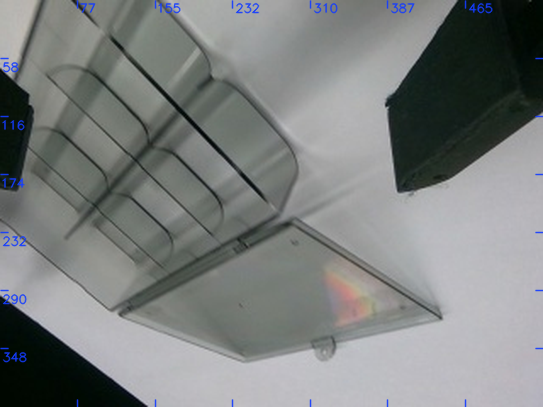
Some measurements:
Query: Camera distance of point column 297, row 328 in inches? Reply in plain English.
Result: Point column 297, row 328 sits about 11.0 inches away.
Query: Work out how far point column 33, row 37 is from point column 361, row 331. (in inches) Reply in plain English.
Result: Around 10.8 inches.
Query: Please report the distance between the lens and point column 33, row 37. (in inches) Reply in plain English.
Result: 7.7 inches from the camera.
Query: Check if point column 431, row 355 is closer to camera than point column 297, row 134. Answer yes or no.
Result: no
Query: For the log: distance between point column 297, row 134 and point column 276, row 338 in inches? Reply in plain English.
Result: About 7.2 inches apart.
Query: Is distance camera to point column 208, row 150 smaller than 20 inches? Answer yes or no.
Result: yes
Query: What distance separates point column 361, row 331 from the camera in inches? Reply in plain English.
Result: Its depth is about 10.2 inches.
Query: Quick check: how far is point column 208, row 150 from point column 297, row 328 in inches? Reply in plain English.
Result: About 6.1 inches.
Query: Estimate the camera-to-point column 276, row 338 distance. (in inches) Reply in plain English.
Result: Somewhere near 11.7 inches.
